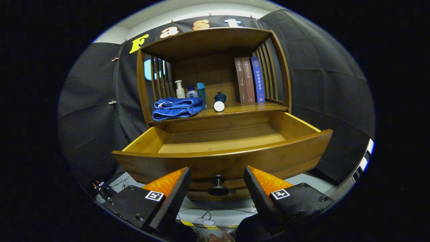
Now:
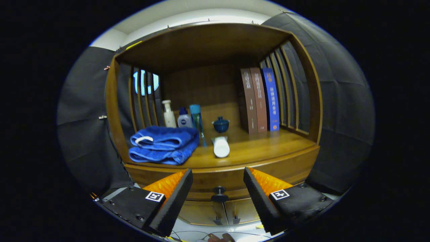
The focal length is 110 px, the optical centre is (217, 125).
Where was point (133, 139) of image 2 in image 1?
[156, 104]
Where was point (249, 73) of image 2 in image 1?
[240, 61]
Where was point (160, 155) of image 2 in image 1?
[177, 111]
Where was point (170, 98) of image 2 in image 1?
[180, 79]
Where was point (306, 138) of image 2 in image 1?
[282, 105]
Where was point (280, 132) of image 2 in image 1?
[264, 103]
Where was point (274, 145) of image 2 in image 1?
[256, 107]
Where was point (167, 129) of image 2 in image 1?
[180, 98]
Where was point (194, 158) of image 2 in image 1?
[201, 113]
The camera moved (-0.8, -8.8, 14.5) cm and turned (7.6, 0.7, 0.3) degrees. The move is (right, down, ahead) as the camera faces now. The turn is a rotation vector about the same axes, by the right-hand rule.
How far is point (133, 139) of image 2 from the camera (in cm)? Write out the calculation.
Match in image 1: (156, 104)
Lens distortion: too large to triangulate
Depth ≈ 24.4 cm
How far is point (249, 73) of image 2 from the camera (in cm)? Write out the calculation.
Match in image 1: (240, 61)
Lens distortion: too large to triangulate
Depth ≈ 34.1 cm
